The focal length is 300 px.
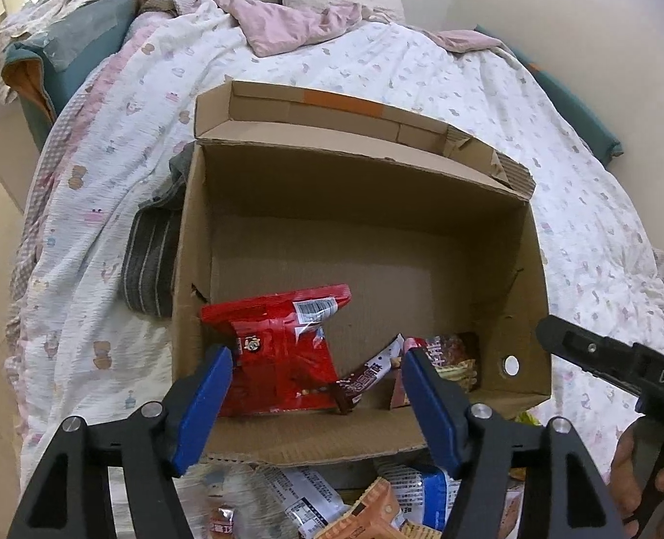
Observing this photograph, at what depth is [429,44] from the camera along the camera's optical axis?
74.1 cm

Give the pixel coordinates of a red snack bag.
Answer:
(280, 346)

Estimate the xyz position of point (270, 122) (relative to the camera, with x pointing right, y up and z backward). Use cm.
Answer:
(-6.4, 15.8, -29.0)

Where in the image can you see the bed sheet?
(110, 156)

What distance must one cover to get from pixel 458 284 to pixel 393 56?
0.620 metres

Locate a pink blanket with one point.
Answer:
(295, 25)

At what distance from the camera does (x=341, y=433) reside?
0.585ft

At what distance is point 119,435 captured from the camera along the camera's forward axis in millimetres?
58

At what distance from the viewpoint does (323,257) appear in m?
0.269

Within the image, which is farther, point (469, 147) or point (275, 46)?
point (275, 46)

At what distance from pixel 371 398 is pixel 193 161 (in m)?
0.226

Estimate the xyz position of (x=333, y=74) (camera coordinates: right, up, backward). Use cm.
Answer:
(0.8, 38.4, -50.2)

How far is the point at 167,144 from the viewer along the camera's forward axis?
0.327 meters

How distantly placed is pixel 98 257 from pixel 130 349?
0.101 metres

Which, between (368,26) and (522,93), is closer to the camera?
(368,26)

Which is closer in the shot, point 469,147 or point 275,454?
point 275,454

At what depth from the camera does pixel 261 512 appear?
0.166m

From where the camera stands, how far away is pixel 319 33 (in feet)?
1.910

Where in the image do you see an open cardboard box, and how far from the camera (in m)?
[363, 181], 0.212 m

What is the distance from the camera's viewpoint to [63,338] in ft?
0.619

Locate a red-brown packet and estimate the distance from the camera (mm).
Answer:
(450,356), 273 mm

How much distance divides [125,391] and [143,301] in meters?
0.080

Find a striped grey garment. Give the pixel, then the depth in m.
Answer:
(151, 263), 0.215 m
